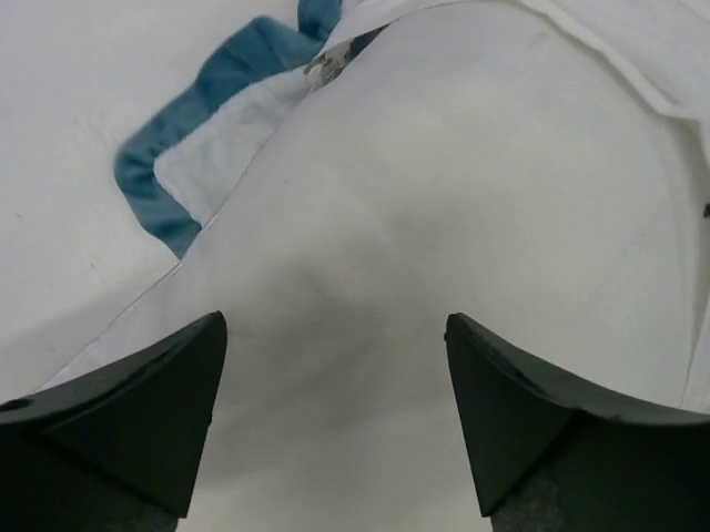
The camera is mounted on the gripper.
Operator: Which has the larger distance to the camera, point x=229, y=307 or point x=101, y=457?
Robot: point x=229, y=307
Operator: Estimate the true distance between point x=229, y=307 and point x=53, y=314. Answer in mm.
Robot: 262 mm
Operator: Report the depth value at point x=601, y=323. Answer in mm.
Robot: 201 mm
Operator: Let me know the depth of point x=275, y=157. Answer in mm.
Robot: 195 mm
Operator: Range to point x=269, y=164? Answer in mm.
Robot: 195 mm
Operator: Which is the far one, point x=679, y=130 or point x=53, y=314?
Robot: point x=53, y=314
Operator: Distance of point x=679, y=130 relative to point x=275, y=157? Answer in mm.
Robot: 190 mm
